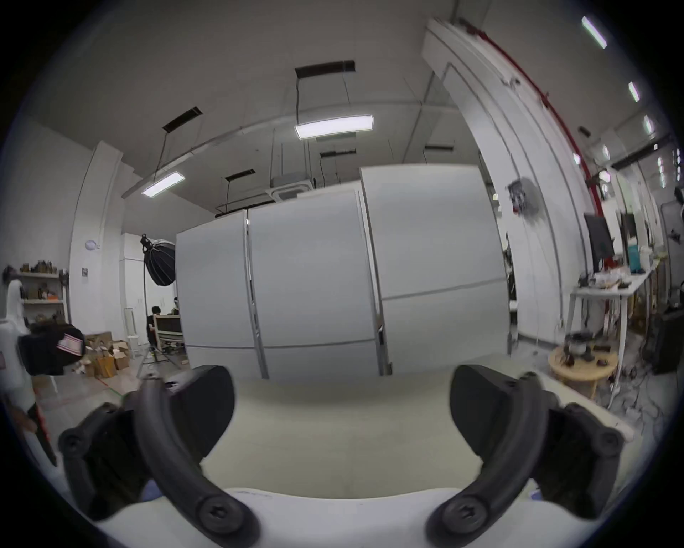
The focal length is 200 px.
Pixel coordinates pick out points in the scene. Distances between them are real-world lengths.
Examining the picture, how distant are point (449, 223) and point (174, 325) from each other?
4.547m

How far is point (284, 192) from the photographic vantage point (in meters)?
4.502

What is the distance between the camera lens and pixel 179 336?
9.598 ft

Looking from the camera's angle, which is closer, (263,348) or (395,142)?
(263,348)

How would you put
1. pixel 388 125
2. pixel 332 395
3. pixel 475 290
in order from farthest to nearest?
pixel 388 125, pixel 475 290, pixel 332 395

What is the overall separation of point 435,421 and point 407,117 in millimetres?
6794

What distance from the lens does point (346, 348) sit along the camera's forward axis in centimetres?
149.8

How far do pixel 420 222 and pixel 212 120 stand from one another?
18.047 feet

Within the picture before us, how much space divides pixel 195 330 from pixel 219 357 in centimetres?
38.6

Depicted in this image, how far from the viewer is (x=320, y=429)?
0.653 meters

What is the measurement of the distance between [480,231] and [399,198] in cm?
76.3

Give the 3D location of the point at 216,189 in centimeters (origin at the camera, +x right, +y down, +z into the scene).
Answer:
(-517.8, -350.3, 691.9)

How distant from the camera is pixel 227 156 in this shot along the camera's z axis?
17.025 ft

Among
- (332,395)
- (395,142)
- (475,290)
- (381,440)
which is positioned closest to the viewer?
(381,440)

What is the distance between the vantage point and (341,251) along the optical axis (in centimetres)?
154.7

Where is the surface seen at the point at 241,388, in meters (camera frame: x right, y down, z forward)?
(-0.616, 0.698, 1.022)

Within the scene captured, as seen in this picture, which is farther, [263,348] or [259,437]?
[263,348]

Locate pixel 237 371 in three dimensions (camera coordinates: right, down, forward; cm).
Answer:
(-94.9, 88.9, 156.3)

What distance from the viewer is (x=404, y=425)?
0.606 metres

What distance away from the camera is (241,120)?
3.755 metres

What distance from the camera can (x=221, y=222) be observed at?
5.459ft

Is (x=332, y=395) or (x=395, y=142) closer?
(x=332, y=395)

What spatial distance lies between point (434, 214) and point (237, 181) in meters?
7.828
